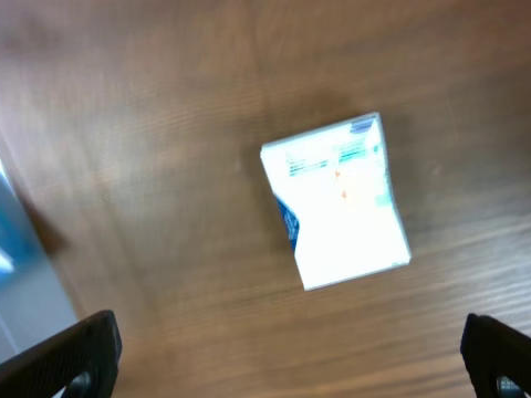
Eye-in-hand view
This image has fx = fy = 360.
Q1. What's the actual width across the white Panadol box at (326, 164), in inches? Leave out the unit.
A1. 3.0

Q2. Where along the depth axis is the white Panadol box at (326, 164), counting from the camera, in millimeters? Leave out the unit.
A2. 239

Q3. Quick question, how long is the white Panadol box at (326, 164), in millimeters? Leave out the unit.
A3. 110

